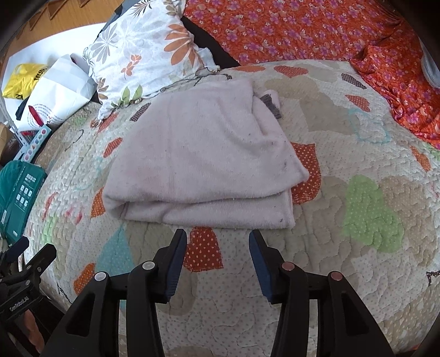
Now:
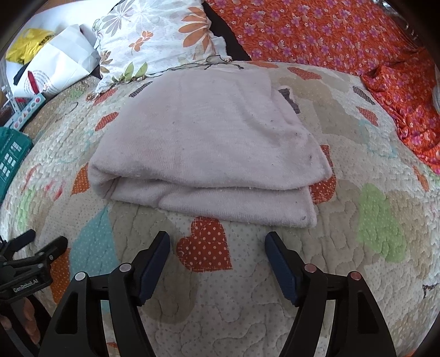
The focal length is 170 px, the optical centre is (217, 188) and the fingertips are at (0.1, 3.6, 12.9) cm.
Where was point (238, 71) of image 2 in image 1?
[223, 84]
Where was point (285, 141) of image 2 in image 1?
[263, 151]
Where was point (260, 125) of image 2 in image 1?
[239, 140]
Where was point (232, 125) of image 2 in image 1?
[215, 144]
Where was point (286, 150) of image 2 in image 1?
[263, 159]
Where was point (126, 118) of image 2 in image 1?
[128, 151]
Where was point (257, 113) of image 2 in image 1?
[236, 128]
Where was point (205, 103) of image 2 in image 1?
[191, 127]
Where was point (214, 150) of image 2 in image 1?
[201, 169]
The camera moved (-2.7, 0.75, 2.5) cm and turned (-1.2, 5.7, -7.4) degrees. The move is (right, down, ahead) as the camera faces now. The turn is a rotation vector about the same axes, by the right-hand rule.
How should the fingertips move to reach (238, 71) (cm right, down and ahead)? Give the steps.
Match in image 1: (223, 84)
Lens distortion: too large to triangulate
Depth ≈ 21.0 cm
Right of the camera ≈ 3.2 cm
Down from the camera ≈ -17.8 cm
Offset = (right, down, depth) - fingertips = (3.2, -17.8, 21.0) - (0.1, 3.6, 12.9) = (3.1, -21.4, 8.1) cm
Would the fingertips close on that exact spot? no
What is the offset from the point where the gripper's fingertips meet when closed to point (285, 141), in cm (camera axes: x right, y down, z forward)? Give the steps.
Match in image 1: (263, 151)
Lens distortion: too large to triangulate
Depth ≈ 13.7 cm
Right of the camera ≈ 6.0 cm
Down from the camera ≈ -4.2 cm
Offset = (right, down, depth) - fingertips = (6.0, -4.2, 13.7) - (0.1, 3.6, 12.9) = (5.9, -7.8, 0.8) cm
Would the fingertips close on that exact spot? no
